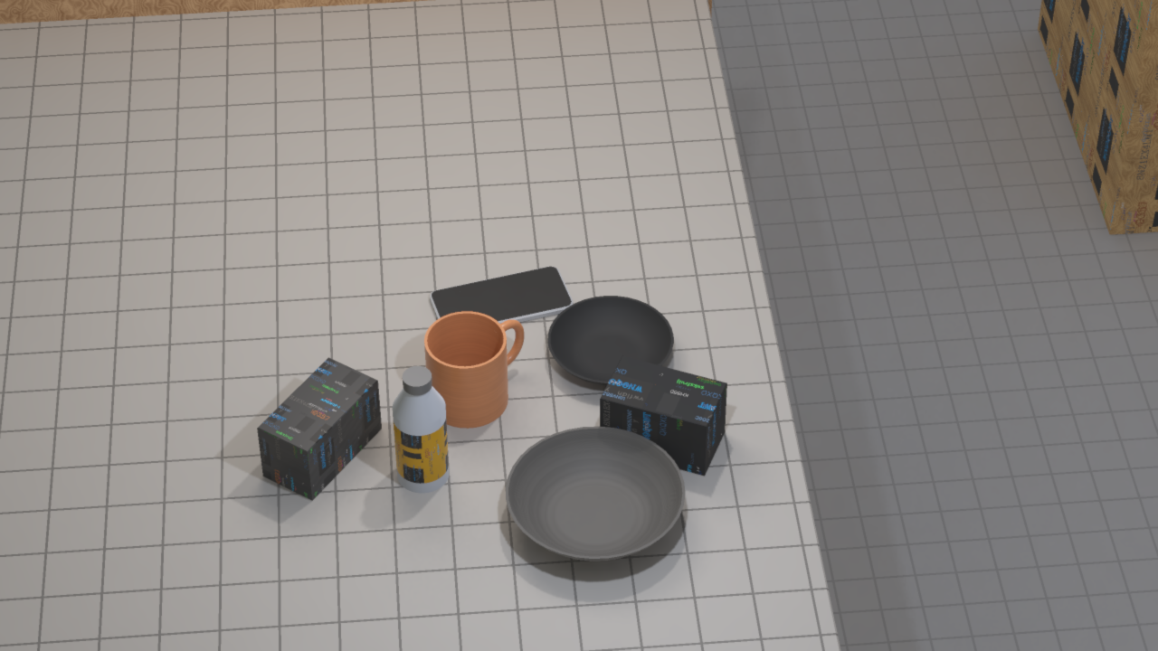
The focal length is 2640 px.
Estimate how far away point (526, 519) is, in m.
2.719
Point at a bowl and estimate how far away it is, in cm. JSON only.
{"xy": [595, 493], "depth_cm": 276.7}
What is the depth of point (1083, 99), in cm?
434.4
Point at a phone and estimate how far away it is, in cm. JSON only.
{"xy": [507, 296], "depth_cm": 298.0}
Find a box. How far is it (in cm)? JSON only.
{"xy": [668, 410], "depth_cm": 275.2}
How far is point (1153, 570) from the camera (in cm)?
372.7
